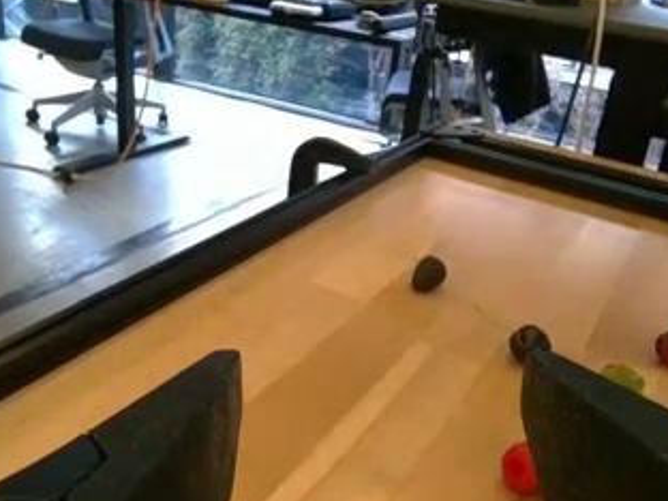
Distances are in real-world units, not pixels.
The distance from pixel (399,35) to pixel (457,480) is 1832 mm.
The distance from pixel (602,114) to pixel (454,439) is 782 mm.
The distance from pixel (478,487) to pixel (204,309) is 203 mm.
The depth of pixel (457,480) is 330 mm.
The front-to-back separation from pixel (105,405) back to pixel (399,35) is 1659 mm.
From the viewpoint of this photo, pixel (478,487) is 327 mm away.
